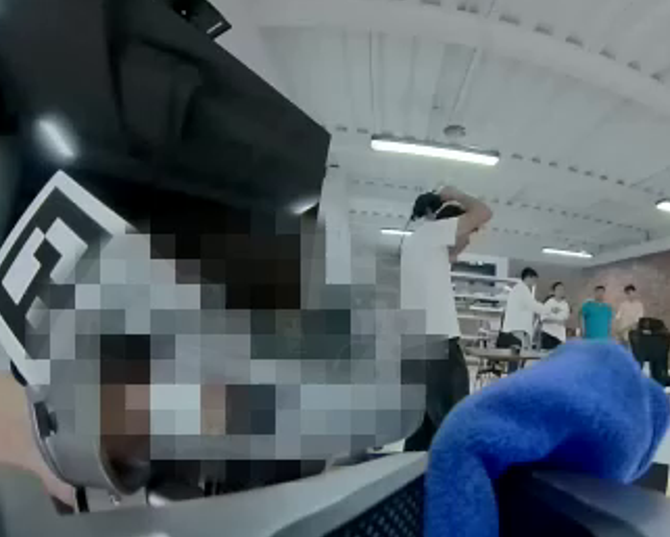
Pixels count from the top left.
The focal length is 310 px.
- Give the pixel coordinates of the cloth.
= (462, 533)
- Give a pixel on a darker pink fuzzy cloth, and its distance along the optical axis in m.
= No darker pink fuzzy cloth visible
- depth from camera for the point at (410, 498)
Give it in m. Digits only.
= 0.07
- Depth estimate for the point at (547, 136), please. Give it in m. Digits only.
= 2.61
